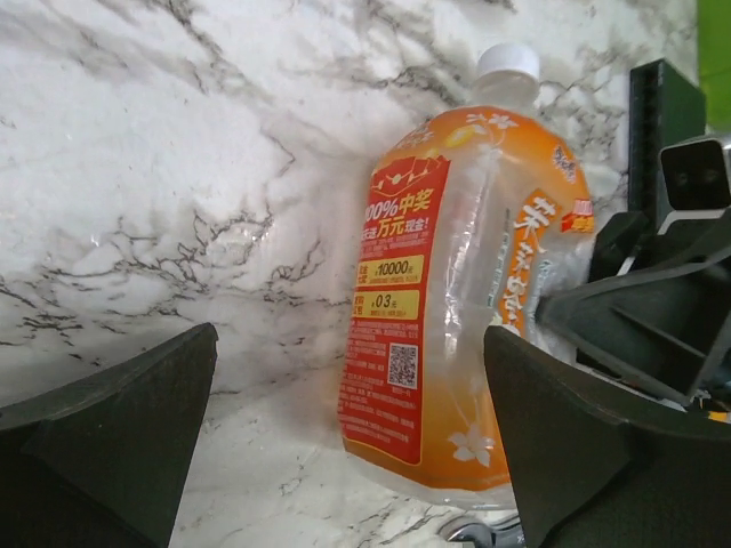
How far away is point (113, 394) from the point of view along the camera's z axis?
9.0 centimetres

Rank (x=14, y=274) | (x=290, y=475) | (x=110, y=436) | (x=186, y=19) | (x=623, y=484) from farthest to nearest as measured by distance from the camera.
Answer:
(x=290, y=475) → (x=186, y=19) → (x=14, y=274) → (x=110, y=436) → (x=623, y=484)

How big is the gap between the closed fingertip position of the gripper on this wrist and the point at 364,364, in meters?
0.02

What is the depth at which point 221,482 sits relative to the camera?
0.549ft

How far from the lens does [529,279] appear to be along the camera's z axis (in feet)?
0.57

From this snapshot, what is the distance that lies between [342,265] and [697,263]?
0.16 m

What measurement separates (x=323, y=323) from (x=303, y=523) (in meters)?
0.09

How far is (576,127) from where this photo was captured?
32.0 cm

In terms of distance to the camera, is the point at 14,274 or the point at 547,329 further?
the point at 547,329

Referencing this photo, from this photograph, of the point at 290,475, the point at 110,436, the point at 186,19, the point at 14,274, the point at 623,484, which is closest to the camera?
the point at 623,484

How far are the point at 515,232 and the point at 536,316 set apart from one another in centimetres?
5.2

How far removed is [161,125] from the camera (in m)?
0.16

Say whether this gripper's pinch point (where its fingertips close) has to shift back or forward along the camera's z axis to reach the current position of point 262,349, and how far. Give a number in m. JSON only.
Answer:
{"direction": "forward", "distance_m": 0.028}

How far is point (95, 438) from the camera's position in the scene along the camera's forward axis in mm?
84

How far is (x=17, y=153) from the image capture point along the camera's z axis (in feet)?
0.43

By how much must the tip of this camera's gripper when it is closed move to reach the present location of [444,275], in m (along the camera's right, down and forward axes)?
(0.032, -0.020, 0.003)

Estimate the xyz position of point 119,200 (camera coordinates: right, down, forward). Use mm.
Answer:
(-83, -26, 148)

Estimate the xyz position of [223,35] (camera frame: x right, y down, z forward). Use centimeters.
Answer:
(-5.5, -9.2, 16.8)

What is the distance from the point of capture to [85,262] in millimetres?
142

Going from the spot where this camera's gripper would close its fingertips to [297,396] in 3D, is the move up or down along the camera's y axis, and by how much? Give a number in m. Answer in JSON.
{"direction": "down", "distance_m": 0.030}

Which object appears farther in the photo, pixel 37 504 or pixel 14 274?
pixel 14 274

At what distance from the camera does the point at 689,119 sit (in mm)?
381

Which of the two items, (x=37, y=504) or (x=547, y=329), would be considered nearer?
(x=37, y=504)

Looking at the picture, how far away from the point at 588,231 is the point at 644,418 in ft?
0.43

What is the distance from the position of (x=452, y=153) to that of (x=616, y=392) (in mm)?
99

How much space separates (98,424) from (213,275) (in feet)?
0.28

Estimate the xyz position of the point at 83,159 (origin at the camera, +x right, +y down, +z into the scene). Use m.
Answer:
(-0.091, -0.038, 0.142)
